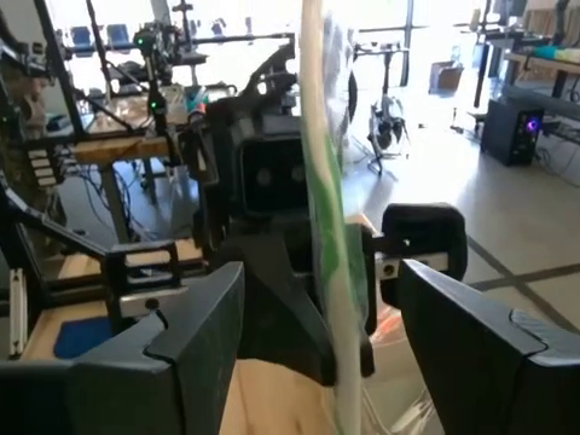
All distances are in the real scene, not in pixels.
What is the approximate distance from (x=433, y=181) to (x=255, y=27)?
2.732 m

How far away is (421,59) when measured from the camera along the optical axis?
4.928m

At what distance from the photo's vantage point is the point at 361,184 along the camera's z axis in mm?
3221

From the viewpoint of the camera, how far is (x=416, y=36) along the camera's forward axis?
15.673 ft

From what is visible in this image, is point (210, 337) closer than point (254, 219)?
Yes

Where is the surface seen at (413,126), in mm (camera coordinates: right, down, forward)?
(1410, -1040, 4442)

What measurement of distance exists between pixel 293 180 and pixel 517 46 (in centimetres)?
408.4

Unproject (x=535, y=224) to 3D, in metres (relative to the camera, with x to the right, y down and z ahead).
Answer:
(1.632, 0.043, 2.575)

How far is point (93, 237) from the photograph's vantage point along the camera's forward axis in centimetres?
231.0

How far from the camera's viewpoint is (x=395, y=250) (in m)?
0.215

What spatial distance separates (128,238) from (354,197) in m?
1.699

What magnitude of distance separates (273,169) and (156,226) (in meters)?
2.651

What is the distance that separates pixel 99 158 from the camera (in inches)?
66.33

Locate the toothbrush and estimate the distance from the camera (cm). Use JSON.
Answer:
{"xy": [325, 181], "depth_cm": 12.4}

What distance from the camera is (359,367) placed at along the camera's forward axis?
0.407 feet

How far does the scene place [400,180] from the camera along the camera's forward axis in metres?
3.256

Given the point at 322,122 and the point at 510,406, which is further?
the point at 322,122

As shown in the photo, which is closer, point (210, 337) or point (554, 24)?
point (210, 337)
